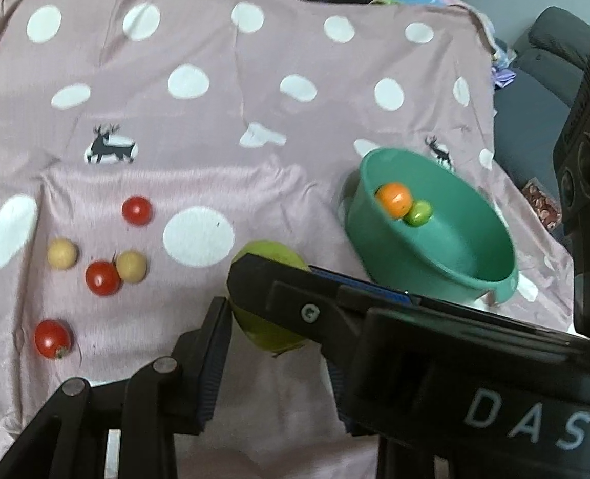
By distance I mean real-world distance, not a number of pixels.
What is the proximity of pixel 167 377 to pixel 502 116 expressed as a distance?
91.2 centimetres

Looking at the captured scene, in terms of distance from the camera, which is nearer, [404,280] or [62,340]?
[62,340]

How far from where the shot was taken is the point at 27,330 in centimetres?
15.1

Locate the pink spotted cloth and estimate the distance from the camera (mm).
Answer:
[197,108], 417 mm

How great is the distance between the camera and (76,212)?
0.795ft

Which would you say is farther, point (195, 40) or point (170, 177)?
point (195, 40)

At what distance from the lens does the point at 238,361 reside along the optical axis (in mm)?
213

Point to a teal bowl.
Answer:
(438, 264)

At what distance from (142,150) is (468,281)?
14.44 inches

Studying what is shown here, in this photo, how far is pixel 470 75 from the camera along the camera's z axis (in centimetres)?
57.5

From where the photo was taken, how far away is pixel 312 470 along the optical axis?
0.146 metres

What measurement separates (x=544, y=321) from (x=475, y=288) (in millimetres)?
284

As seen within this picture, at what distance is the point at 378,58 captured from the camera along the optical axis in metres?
0.570

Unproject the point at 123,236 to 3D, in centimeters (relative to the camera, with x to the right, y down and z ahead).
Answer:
(-15.4, -0.2, 25.4)

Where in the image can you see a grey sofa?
(550, 31)

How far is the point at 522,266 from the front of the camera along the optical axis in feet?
1.470

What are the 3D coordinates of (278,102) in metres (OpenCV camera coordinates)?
(-0.025, -0.227, 0.487)

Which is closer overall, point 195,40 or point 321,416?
point 321,416

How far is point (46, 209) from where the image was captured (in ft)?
0.717

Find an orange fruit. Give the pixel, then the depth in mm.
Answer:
(395,200), 360 mm

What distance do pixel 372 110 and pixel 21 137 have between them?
60.0cm
